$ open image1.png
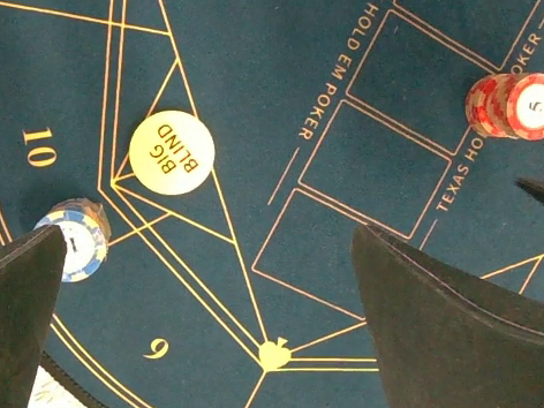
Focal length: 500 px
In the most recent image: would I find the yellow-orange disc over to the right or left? left
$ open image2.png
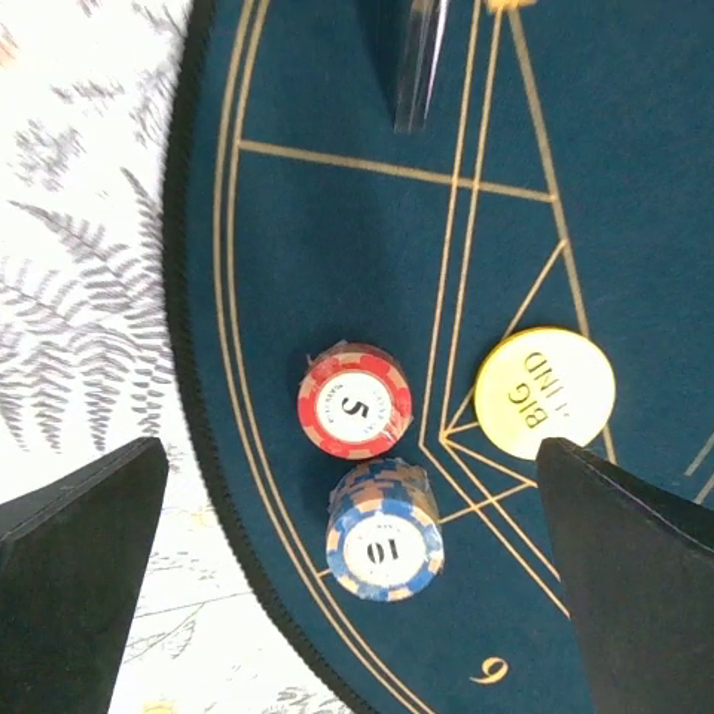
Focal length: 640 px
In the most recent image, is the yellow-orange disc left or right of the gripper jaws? right
